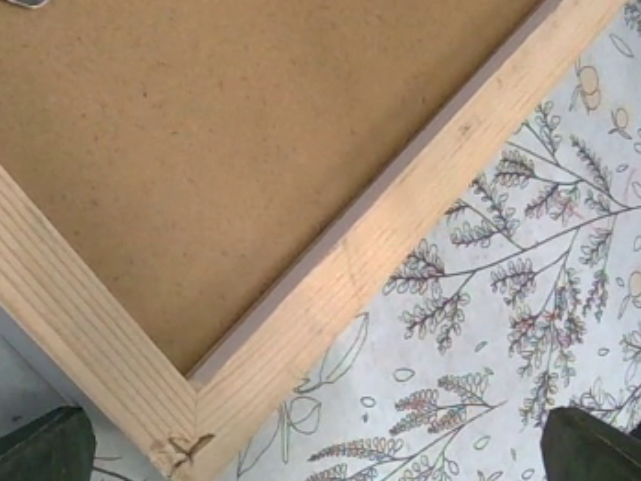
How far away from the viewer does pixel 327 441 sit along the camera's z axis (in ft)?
0.610

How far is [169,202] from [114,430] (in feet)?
0.155

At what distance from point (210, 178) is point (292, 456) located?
0.066 metres

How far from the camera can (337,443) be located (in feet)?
0.616

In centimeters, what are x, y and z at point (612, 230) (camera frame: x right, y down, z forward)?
(9.5, -0.3, 25.6)

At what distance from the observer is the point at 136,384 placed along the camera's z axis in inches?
5.72

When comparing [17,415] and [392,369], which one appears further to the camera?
[392,369]

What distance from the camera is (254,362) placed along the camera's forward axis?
0.531 feet

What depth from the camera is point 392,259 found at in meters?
0.186

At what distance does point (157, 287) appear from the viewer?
16.0 centimetres

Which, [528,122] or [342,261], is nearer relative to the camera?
[342,261]

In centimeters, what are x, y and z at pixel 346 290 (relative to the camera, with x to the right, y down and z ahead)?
(0.6, 1.2, 17.7)

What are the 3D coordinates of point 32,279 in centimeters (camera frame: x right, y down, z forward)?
(-4.9, 0.7, 13.6)

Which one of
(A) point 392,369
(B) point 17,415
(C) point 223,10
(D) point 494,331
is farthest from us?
(D) point 494,331

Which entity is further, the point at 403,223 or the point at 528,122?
the point at 528,122

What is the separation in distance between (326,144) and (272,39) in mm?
26

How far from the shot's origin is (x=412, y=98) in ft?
0.655

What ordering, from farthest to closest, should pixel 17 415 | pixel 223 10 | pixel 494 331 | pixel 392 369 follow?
1. pixel 494 331
2. pixel 392 369
3. pixel 223 10
4. pixel 17 415

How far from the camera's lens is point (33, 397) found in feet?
0.480

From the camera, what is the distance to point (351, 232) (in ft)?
0.590

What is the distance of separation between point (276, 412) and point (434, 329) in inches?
2.06

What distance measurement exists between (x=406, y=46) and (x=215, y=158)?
61 millimetres

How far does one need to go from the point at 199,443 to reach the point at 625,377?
16.5cm
